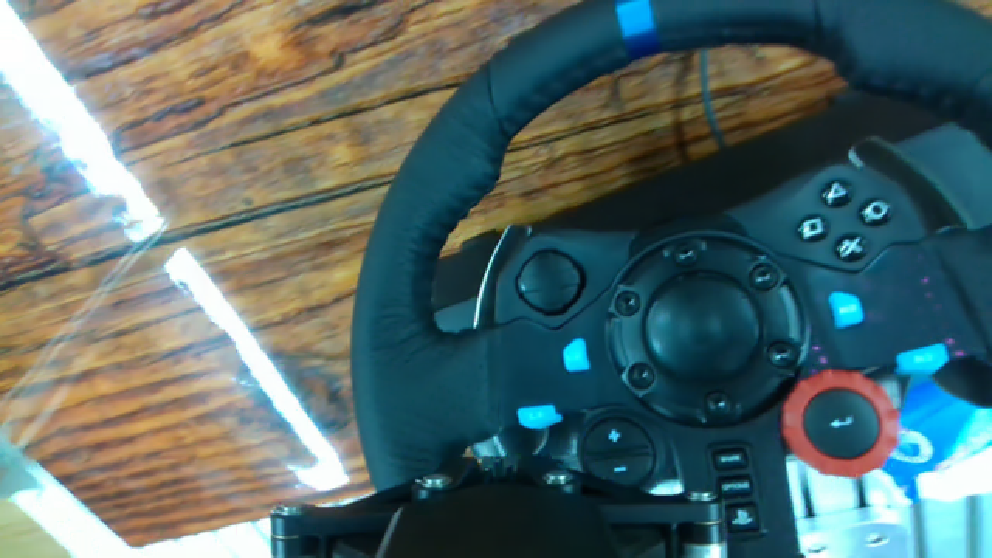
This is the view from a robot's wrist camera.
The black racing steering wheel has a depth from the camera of 26.5 cm.
